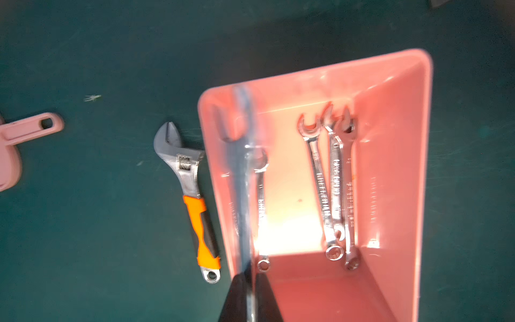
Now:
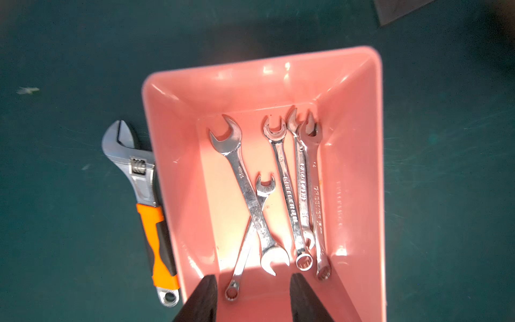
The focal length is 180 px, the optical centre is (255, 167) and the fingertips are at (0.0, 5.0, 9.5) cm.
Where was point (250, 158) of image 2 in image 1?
[284, 155]
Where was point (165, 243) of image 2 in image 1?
[208, 230]
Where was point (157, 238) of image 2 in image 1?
[201, 226]
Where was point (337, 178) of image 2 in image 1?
[372, 174]
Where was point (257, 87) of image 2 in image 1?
[297, 90]
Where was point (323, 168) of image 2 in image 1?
[358, 164]
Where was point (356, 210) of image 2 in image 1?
[391, 208]
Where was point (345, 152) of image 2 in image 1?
[382, 149]
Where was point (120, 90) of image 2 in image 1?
[167, 94]
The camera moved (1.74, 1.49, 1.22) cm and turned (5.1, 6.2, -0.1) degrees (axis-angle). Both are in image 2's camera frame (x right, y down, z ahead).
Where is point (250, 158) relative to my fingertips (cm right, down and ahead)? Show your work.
In image 1: (284, 155)
Lens distortion: small
With the camera's turn undone = (284, 155) rotated by (-5.1, -6.2, 0.1) degrees = (264, 171)
Disparity in x = 264 - 250 = 14 px
Pixels from centre = 264 - 255 = 9 px
Depth = (focal length * move right - pixels from centre * move ahead) / disparity = (180 * 1.74 - 9 * 1.22) / 14 = (313.2 - 10.98) / 14 = 302.22 / 14 = 21.6 cm
Right of the camera = (x - centre x) * depth / focal length = (250 - 255) * 21.6 / 180 = -0.6 cm
Down from the camera = (y - centre y) * depth / focal length = (158 - 167) * 21.6 / 180 = -1.1 cm
Offset = (right, down, depth) - fingertips = (-0.6, -1.1, 21.6) - (0.0, 5.0, 9.5) = (-0.6, -6.1, 12.1) cm
Would closing now pinch that exact spot? no
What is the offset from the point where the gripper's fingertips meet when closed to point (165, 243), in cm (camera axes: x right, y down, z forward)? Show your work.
In image 1: (208, 230)
Lens distortion: small
With the camera's turn undone = (208, 230) rotated by (-5.1, -6.2, 0.1) degrees = (184, 251)
Disparity in x = 184 - 165 = 19 px
Pixels from centre = 184 - 255 = -71 px
Depth = (focal length * move right - pixels from centre * move ahead) / disparity = (180 * 1.74 - (-71) * 1.22) / 19 = (313.2 - (-86.62)) / 19 = 399.82 / 19 = 21.0 cm
Right of the camera ~ -10.5 cm
Down from the camera ~ 8.3 cm
Offset = (right, down, depth) - fingertips = (-10.5, 8.3, 21.0) - (0.0, 5.0, 9.5) = (-10.5, 3.3, 11.5) cm
Would closing now pinch that exact spot? no
